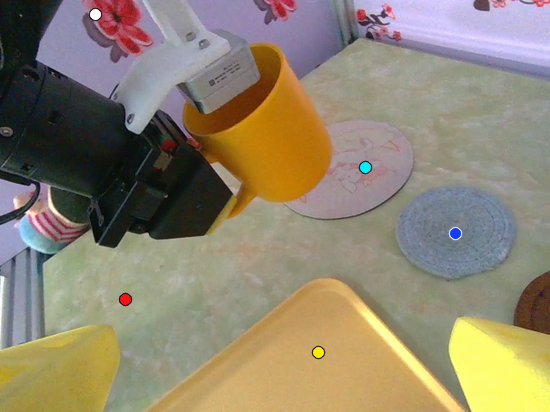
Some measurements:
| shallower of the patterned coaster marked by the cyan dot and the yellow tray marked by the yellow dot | the yellow tray |
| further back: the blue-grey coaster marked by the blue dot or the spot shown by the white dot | the spot shown by the white dot |
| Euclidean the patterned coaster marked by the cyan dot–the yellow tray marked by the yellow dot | 231 mm |
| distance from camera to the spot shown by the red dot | 432 mm |
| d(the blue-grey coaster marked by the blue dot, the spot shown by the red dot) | 398 mm |
